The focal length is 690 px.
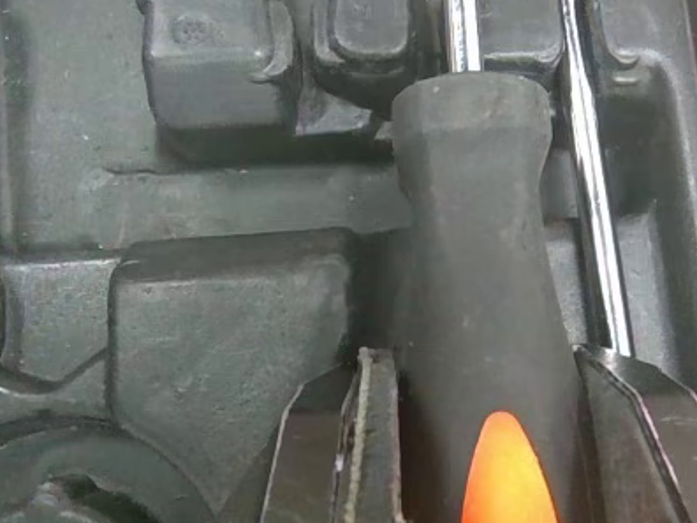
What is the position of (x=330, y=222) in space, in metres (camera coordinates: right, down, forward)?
(-0.003, -0.006, 0.118)

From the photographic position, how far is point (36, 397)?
106 millimetres

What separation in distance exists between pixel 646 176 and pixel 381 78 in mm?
47

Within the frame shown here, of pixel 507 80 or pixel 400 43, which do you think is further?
pixel 400 43

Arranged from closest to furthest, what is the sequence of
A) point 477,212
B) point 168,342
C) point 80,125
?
point 477,212, point 168,342, point 80,125

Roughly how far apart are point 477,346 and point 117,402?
0.055m

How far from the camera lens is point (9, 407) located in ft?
0.349

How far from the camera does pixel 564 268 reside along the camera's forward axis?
10.7 centimetres

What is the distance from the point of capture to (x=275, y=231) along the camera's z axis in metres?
0.118

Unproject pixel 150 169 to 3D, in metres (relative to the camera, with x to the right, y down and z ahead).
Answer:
(-0.033, -0.015, 0.123)

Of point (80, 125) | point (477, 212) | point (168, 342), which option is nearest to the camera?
point (477, 212)

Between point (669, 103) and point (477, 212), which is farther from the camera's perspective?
point (669, 103)

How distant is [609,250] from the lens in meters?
0.105

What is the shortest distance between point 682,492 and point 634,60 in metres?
0.073

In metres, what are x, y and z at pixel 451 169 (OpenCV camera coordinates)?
(0.013, -0.011, 0.086)

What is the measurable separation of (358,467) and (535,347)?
0.081 feet

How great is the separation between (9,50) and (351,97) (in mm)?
62

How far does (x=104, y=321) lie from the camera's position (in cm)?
11.1

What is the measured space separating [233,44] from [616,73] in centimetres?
6.1

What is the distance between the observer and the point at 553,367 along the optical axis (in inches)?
3.06

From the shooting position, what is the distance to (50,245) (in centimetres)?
11.9

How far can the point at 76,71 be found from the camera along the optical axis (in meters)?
0.128
